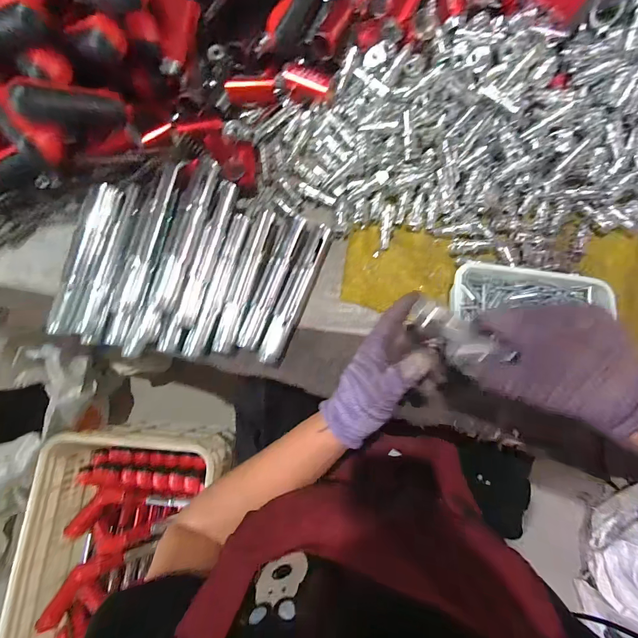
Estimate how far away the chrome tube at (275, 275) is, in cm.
38.8
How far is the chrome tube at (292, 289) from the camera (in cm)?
38.5
